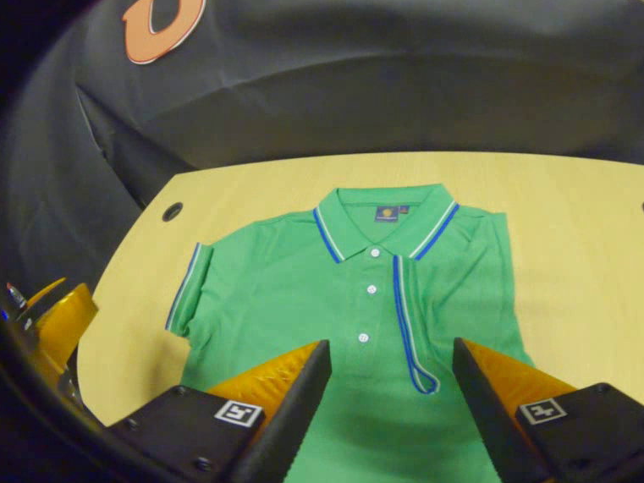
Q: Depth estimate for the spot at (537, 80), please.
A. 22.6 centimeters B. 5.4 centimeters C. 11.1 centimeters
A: A
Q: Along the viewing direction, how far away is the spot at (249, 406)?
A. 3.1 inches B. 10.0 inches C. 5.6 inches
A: A
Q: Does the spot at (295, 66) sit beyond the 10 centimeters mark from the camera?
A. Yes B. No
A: A
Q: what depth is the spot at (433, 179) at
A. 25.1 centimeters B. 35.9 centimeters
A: B
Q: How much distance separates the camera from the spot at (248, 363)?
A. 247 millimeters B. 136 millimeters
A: A
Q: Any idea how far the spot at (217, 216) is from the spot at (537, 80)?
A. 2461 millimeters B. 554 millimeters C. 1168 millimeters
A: B
